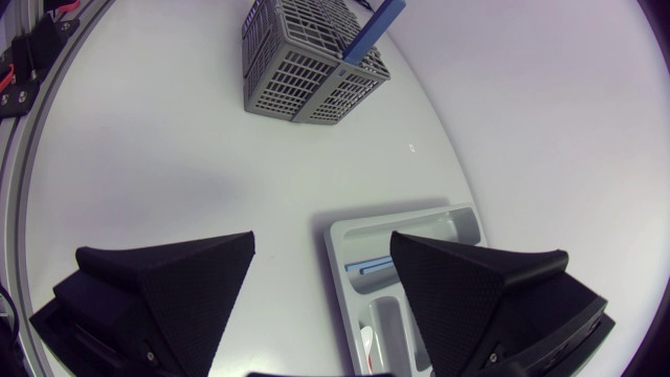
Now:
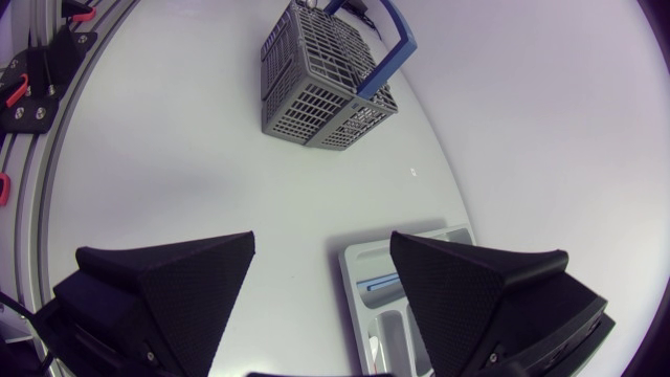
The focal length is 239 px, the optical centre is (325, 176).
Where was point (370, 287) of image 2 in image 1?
[362, 270]
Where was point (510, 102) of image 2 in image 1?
[512, 78]
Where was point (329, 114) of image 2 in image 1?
[314, 84]
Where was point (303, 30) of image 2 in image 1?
[281, 1]
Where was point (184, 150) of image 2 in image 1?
[162, 129]
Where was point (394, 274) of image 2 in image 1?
[388, 258]
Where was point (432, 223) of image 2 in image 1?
[434, 201]
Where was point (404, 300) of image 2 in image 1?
[401, 288]
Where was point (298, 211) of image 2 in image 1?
[283, 188]
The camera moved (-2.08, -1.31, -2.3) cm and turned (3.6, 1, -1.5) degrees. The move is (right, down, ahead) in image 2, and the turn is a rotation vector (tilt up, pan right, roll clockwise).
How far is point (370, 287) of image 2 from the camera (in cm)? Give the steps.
In image 1: (362, 270)
Lens distortion: too large to triangulate
Depth: about 29.1 cm
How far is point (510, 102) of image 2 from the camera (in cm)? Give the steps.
In image 1: (512, 78)
Lens distortion: too large to triangulate
Depth: about 52.8 cm
